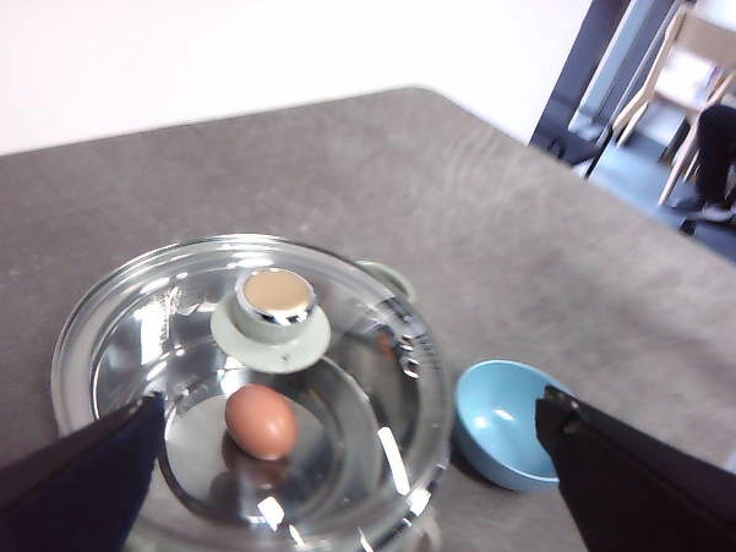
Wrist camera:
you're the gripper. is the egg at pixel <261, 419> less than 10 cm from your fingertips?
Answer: no
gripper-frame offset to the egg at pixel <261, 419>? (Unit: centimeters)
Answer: left by 6.4; down by 14.5; forward by 21.8
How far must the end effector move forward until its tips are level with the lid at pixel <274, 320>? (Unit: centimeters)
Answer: 17.6
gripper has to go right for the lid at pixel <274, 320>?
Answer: no
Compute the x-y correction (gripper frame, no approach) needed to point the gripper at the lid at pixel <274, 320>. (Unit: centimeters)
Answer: left by 4.4; down by 5.2
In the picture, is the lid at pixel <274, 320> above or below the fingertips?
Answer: above
